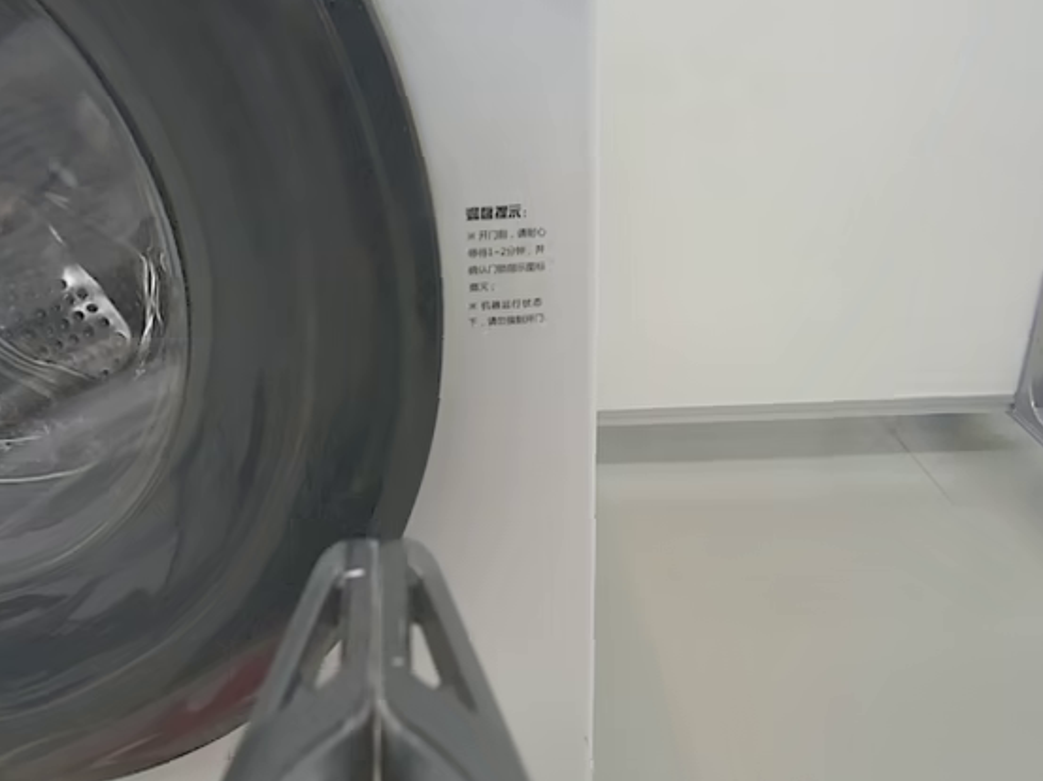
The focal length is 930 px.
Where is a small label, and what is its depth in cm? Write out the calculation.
Pixel: (508, 244)
Endpoints: (509, 204), (509, 329)
Apparent size = 329 - 204 = 125 px
Physical size ≈ 4.6 cm
Distance from the camera = focal length * physical size / apparent size = 930 * 4.6 / 125 = 34.2 cm
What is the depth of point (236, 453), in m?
0.37
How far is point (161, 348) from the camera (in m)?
0.41
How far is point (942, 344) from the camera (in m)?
0.96
